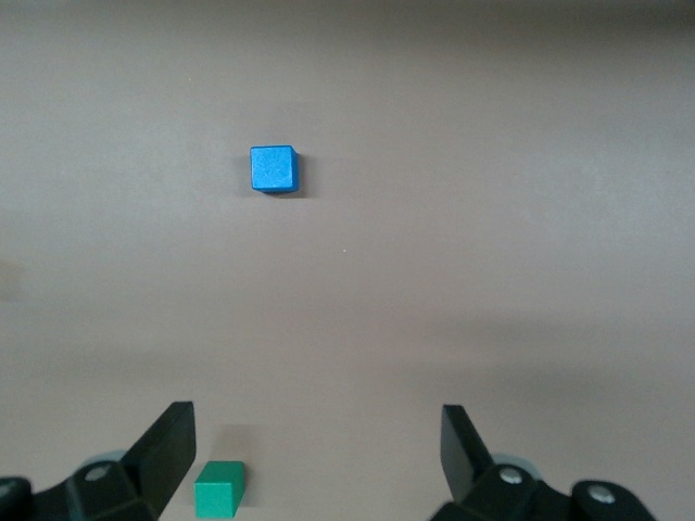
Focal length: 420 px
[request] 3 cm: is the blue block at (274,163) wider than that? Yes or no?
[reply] Yes.
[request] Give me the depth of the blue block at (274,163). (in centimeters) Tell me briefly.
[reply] The depth is 48.6 cm.
